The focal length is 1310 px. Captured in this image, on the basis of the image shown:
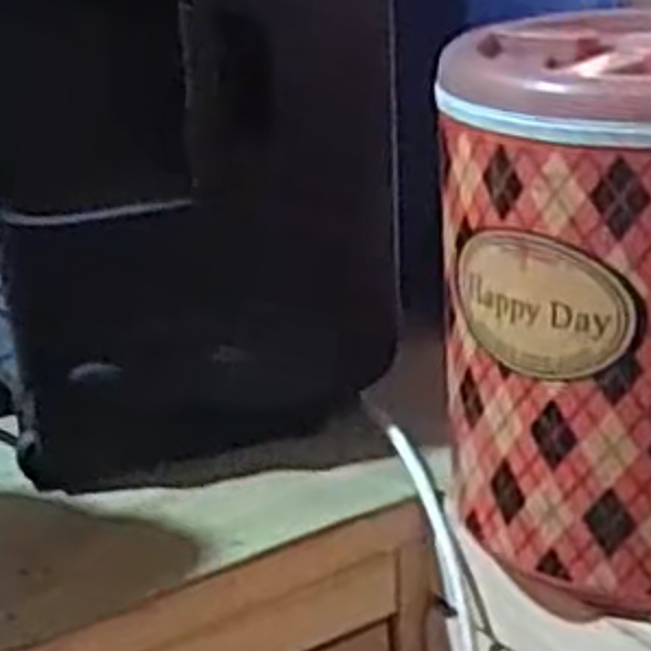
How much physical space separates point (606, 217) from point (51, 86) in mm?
388

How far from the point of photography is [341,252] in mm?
975

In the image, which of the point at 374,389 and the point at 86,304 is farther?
the point at 374,389

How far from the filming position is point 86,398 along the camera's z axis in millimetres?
949

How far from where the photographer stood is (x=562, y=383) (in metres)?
0.75

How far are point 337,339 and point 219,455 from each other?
125 mm

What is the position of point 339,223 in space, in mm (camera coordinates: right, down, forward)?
(11, -75, 967)

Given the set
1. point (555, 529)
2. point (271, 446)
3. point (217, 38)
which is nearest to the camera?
point (555, 529)

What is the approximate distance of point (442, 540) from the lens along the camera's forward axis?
927 mm

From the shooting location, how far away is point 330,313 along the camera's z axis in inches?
38.69

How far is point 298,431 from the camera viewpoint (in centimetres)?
100.4

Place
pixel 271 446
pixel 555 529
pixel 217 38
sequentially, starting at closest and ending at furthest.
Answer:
pixel 555 529 < pixel 217 38 < pixel 271 446

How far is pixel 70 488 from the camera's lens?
38.73 inches

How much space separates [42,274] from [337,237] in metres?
0.22

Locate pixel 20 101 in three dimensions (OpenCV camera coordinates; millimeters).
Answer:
(-203, -149, 873)

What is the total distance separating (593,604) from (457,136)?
0.29 metres

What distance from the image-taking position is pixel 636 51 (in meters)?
0.79

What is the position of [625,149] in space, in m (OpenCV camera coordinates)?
(0.158, -0.092, 0.683)

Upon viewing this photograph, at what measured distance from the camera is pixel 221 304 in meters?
0.94

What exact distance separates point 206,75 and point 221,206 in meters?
0.09

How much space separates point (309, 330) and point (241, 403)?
0.07 metres

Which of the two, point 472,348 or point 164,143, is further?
point 164,143
